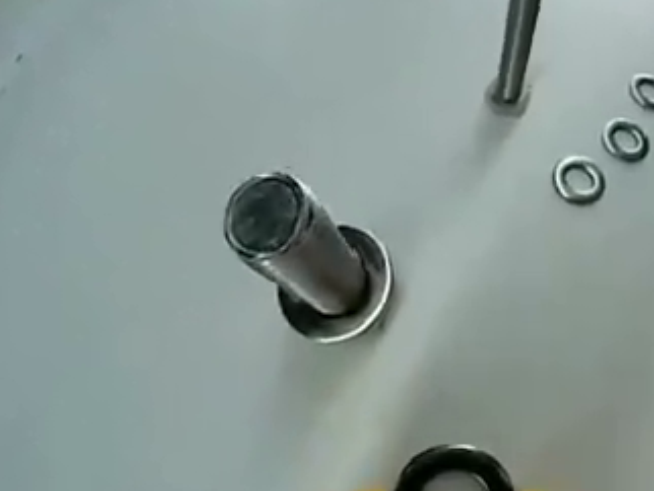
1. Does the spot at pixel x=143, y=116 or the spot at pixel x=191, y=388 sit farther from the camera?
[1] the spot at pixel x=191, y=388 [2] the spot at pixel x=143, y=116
[2]
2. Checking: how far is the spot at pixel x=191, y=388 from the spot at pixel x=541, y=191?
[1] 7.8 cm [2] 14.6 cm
[2]
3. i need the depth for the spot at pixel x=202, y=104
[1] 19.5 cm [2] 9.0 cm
[1]
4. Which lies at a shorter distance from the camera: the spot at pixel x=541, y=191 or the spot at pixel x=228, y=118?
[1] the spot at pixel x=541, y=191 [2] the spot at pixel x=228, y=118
[1]
